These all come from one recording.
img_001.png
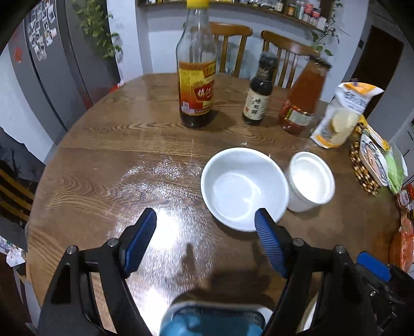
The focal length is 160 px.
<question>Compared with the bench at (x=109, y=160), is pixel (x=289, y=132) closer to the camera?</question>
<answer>no</answer>
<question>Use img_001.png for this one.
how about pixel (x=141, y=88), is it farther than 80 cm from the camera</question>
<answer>no</answer>
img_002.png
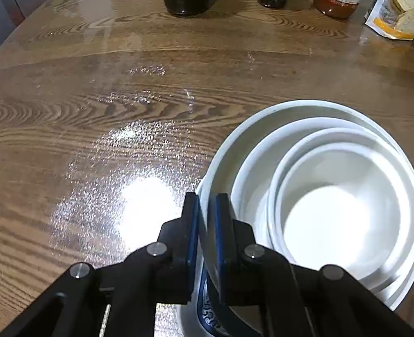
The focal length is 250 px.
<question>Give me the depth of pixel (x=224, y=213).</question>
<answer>10.3 cm</answer>
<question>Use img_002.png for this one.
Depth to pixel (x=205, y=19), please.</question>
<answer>28.1 cm</answer>
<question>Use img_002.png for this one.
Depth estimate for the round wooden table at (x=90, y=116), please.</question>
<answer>22.8 cm</answer>
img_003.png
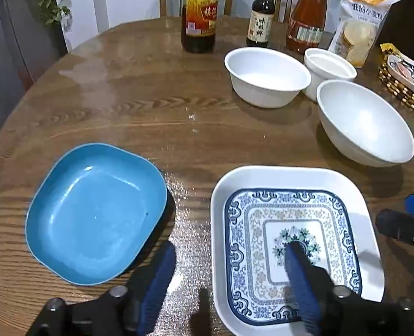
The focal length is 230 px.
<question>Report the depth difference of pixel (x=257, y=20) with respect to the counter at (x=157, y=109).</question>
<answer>8.0 cm</answer>
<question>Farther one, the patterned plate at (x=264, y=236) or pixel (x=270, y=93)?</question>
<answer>pixel (x=270, y=93)</answer>
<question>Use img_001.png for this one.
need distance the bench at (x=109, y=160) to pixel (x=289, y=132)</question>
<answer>38.4 cm</answer>
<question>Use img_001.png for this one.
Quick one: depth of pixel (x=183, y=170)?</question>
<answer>25.6 cm</answer>
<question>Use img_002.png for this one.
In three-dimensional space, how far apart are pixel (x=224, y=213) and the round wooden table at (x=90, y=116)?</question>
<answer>18.9 cm</answer>
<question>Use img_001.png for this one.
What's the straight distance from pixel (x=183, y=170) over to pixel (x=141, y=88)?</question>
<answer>30.9 cm</answer>
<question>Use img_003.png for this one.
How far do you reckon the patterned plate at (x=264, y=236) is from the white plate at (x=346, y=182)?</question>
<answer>10.3 cm</answer>
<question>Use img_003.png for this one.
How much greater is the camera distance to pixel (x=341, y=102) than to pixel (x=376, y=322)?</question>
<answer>21.4 cm</answer>
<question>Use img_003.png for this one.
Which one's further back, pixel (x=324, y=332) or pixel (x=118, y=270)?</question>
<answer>pixel (x=118, y=270)</answer>
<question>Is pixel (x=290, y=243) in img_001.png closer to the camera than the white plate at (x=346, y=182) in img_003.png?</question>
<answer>yes</answer>
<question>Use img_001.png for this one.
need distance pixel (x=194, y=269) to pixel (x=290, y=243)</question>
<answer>15.3 cm</answer>
